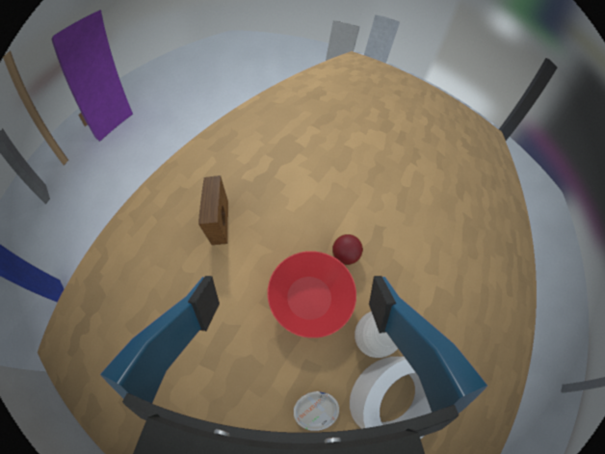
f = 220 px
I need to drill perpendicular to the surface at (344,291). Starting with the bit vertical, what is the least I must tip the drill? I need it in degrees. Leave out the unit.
55
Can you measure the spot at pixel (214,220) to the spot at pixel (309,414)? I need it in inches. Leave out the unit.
9.9
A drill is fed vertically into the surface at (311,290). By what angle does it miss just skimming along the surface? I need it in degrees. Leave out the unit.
90
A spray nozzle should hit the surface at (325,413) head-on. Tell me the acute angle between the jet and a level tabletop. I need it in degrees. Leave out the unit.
89
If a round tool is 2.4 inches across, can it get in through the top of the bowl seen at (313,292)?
Yes.
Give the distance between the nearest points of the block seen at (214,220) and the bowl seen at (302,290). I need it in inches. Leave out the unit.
3.2
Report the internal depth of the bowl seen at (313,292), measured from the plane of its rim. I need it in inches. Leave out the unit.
1.2
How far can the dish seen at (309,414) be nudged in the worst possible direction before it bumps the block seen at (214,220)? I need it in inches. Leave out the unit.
8.4
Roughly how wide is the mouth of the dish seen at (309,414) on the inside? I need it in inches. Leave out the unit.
1.9
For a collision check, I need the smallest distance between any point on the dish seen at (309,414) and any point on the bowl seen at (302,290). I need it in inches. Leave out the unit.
2.8
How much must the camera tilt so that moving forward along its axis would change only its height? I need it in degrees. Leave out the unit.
29
